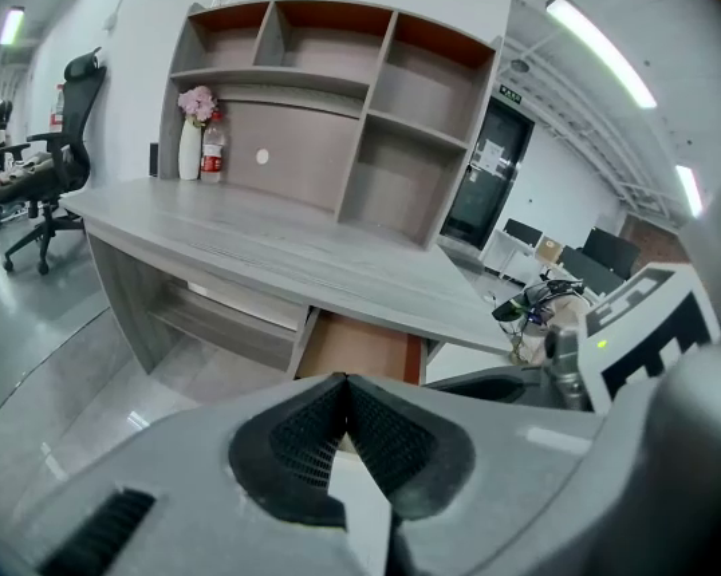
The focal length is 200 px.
Of the spot at (501, 245) and the spot at (300, 202), the one farther from the camera is the spot at (501, 245).
The distance between the camera and the spot at (338, 217) comes out to 480 mm.
The distance of the spot at (338, 217) from the spot at (371, 429) is about 466 mm.
Between the spot at (371, 429) and the spot at (445, 294), the greater distance from the camera belongs to the spot at (445, 294).
The depth of the spot at (413, 98) exceeds that of the spot at (412, 298) by 127 mm.
